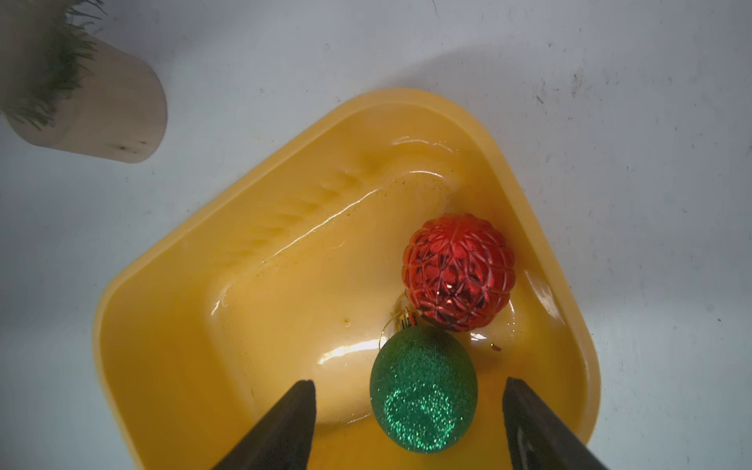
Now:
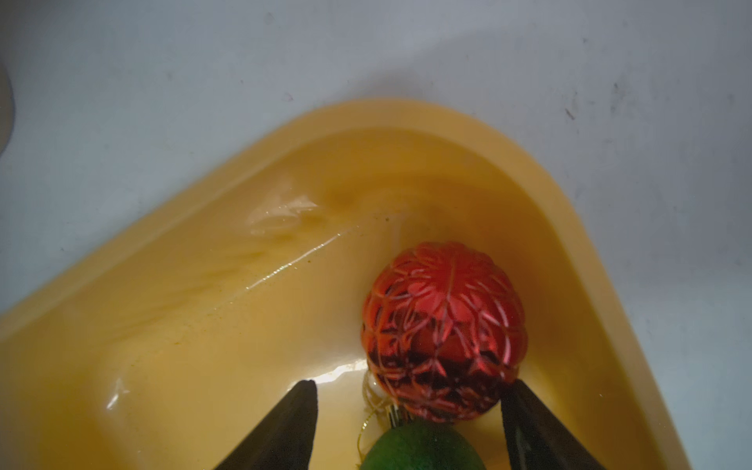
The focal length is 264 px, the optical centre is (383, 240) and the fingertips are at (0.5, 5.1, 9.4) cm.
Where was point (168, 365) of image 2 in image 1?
[249, 290]
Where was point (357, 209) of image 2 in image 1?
[382, 173]
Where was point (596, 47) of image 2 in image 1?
[559, 48]
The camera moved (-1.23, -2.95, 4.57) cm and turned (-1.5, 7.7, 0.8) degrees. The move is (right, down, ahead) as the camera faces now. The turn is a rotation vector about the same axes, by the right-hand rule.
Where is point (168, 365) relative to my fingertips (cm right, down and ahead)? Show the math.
In image 1: (249, 290)
Lens distortion: small
Corrected for the turn = (249, 290) rotated by (1.5, -7.7, -0.8) degrees = (202, 289)
Shift in y = 289 - 365 = -76 px
Pixels from centre = 289 - 240 = 49 px
Depth = (focal length * move down - pixels from centre * move ahead) / shift = (264 * (-2.95) - 49 * 4.57) / (-76) = (-778.8 - 223.93) / (-76) = -1002.73 / (-76) = 13.2 cm
Right of the camera ≈ -10.9 cm
Down from the camera ≈ 5.9 cm
Offset = (right, down, depth) - fingertips = (-10.9, 5.9, 13.2) - (0.5, 5.1, 9.4) = (-11.4, 0.8, 3.8) cm
Would closing now pinch that exact spot? no
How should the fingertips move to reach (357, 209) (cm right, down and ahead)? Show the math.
In image 1: (382, 173)
Lens distortion: small, but non-square pixels can throw off triangulation
Depth by eye ≈ 11.8 cm
Right of the camera = (x - centre x) * depth / focal length = (357 - 383) * 11.8 / 264 = -1.2 cm
Down from the camera = (y - centre y) * depth / focal length = (209 - 240) * 11.8 / 264 = -1.4 cm
Offset = (right, down, depth) - fingertips = (-1.2, -1.4, 11.8) - (0.5, 5.1, 9.4) = (-1.7, -6.5, 2.4) cm
Would closing now pinch that exact spot? no
